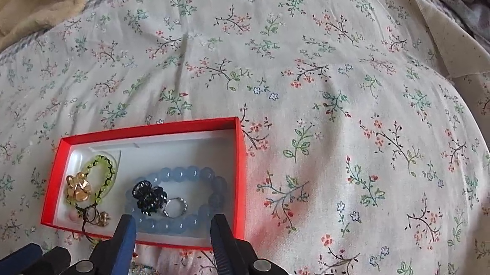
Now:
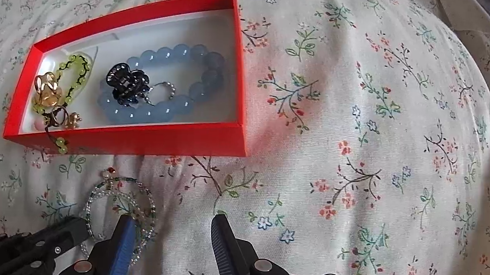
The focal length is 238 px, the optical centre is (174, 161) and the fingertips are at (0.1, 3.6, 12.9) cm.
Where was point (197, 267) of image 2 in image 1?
out of view
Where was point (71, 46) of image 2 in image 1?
[97, 146]
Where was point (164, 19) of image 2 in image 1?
[178, 136]
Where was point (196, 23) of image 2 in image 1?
[205, 142]
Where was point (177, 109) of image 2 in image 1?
[189, 224]
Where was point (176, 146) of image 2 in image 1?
[188, 245]
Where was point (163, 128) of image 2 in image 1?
[178, 239]
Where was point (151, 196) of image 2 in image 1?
out of view
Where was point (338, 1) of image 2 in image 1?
[336, 88]
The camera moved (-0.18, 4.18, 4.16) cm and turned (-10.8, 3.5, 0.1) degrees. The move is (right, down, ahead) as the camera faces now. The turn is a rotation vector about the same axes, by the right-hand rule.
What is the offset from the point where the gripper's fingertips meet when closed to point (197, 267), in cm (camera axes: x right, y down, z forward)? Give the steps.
Match in image 1: out of view, so can't triangulate
Depth ≈ 14.0 cm
Right of the camera ≈ 1.4 cm
Down from the camera ≈ 6.8 cm
From the fingertips = (right, down, depth) - fingertips = (1.4, 6.8, 14.0) - (0.1, 3.6, 12.9) = (1.3, 3.2, 1.1) cm
Between the fingers? no
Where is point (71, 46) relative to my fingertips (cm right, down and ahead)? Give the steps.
Match in image 1: (97, 146)
Lens distortion: too large to triangulate
Depth ≈ 17.2 cm
Right of the camera ≈ -8.8 cm
Down from the camera ≈ -9.8 cm
From the fingertips = (right, down, depth) - fingertips = (-8.8, -9.8, 17.2) - (0.1, 3.6, 12.9) = (-8.9, -13.4, 4.3) cm
Between the fingers? no
